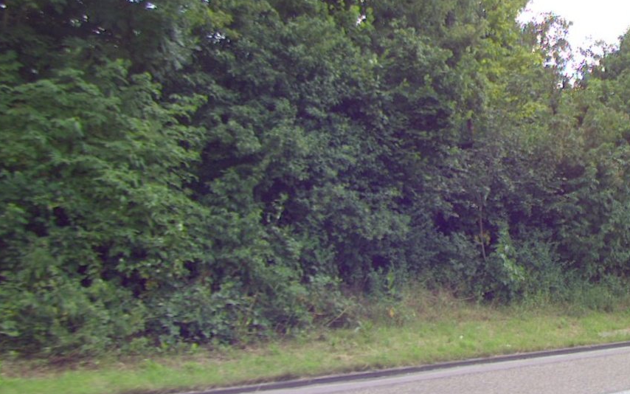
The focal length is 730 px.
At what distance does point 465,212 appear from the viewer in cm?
1692

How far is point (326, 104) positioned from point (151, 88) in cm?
393

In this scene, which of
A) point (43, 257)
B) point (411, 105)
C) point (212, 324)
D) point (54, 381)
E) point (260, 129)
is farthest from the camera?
point (411, 105)

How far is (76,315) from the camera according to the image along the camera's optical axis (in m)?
10.1

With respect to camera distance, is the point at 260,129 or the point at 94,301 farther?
the point at 260,129

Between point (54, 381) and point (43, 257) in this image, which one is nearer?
point (54, 381)

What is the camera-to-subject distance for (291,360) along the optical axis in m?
9.59

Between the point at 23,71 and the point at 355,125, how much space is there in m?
5.84

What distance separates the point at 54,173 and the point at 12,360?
10.6 ft

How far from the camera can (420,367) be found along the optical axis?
10.1 meters

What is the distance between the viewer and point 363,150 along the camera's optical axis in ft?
48.0

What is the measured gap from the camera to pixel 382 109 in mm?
15400

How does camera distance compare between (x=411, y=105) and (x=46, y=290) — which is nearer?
(x=46, y=290)

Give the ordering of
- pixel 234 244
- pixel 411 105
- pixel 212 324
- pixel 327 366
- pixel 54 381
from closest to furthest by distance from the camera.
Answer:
pixel 54 381 → pixel 327 366 → pixel 212 324 → pixel 234 244 → pixel 411 105

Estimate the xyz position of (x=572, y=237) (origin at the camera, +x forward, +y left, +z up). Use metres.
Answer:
(17.55, -6.38, -0.93)

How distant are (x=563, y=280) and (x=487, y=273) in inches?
80.2

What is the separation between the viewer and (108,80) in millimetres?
12398

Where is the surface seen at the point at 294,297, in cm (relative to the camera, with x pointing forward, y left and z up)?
(1226, 33, -162)

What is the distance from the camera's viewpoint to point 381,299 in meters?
13.8

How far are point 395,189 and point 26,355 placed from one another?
782 cm

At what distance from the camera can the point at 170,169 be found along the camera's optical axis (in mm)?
13564

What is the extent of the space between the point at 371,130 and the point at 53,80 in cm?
600

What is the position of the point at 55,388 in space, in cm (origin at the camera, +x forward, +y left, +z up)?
(779, 264, -190)
